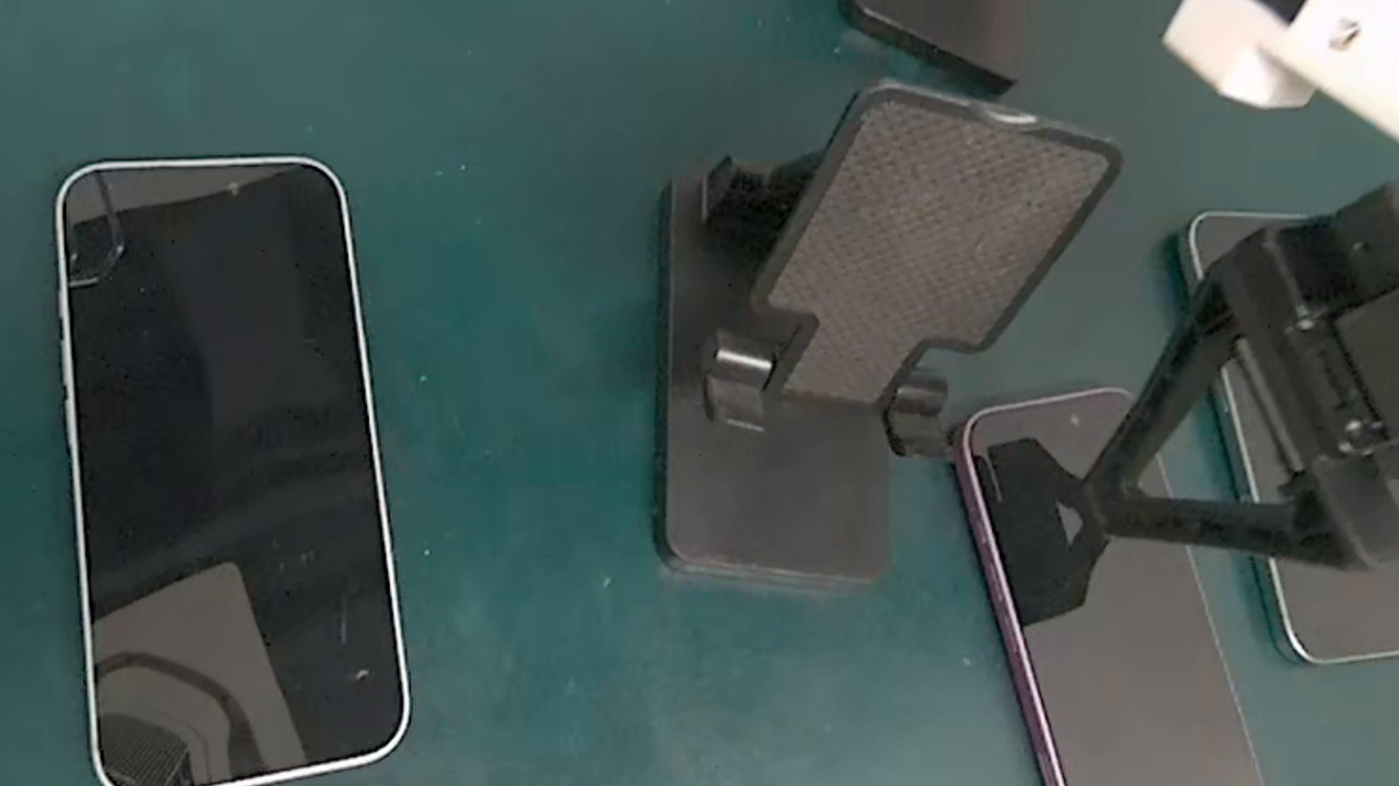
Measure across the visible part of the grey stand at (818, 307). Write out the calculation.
Physical span ≈ 14.0 cm
Opposite edges: (670, 562), (942, 95)
Span in pixels = √((942 - 670)² + (562 - 95)²) = 540 px
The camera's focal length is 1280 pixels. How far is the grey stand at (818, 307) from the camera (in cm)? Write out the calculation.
Distance = focal length · physical span / span in pixels = 1280 · 14.0 / 540 = 33.2 cm
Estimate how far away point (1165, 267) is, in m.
0.45
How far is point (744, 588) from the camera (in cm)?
35.9
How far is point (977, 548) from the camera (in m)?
0.39
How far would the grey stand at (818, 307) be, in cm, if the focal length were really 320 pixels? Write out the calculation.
Distance = focal length · physical span / span in pixels = 320 · 14.0 / 540 = 8.3 cm
